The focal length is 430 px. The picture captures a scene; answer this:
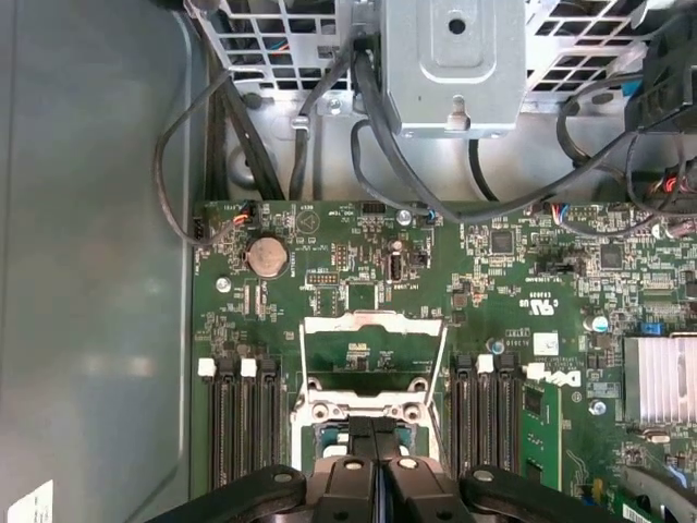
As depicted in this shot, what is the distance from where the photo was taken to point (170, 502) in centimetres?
20.2

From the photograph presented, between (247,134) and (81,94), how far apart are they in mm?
107

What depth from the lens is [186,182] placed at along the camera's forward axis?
22.1 centimetres

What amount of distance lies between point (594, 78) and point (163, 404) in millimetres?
267

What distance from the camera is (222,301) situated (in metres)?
0.225

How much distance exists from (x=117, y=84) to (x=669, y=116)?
0.686ft

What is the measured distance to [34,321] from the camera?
11.4cm

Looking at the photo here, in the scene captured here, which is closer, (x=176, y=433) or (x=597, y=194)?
(x=176, y=433)

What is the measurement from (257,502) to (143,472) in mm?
109

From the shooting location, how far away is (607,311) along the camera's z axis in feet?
0.738

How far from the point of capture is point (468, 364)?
20.5 cm

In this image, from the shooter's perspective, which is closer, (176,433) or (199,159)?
(176,433)

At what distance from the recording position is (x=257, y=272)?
8.66 inches

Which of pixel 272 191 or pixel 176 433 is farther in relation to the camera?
pixel 272 191

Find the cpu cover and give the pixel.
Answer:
(370,323)

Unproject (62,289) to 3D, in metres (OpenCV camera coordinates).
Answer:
(-0.083, 0.007, 0.126)

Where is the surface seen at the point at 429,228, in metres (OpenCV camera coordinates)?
(0.044, -0.020, 0.227)

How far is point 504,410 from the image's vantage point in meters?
0.218
